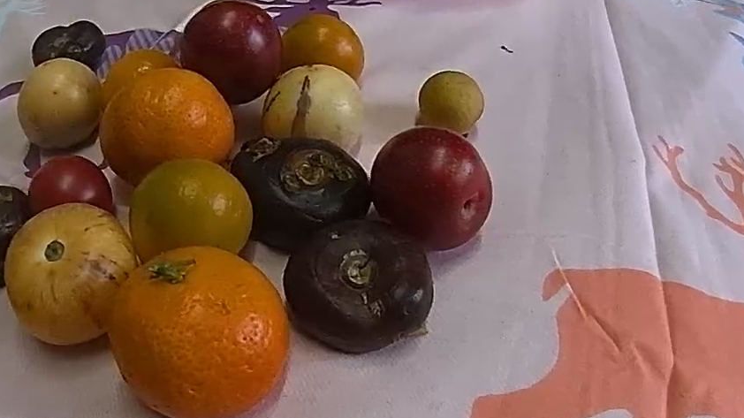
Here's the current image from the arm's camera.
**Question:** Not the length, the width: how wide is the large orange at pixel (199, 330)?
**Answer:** around 4.3 cm

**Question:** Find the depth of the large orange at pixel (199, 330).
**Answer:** around 11.9 cm

